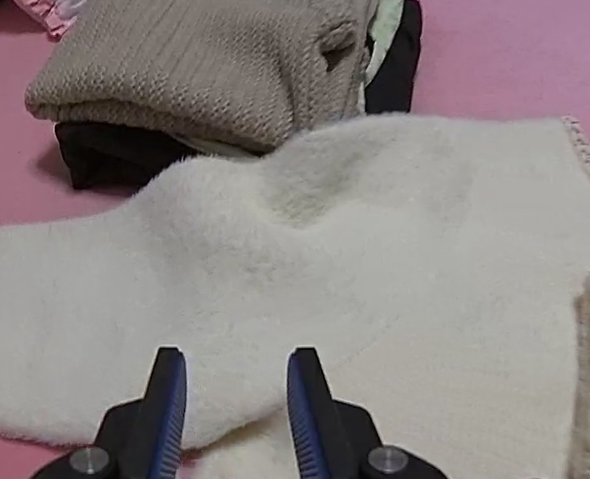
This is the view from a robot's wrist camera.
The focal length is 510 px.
the spot at pixel <328, 109> / the spot at pixel <492, 48> distance (inches):
9.9
closer to viewer the spot at pixel <234, 352> vs the spot at pixel <328, 109>:
spot at pixel <234, 352>
the spot at pixel <492, 48> camera range (inches):
17.9
range to the spot at pixel <360, 361> (inches):
9.6
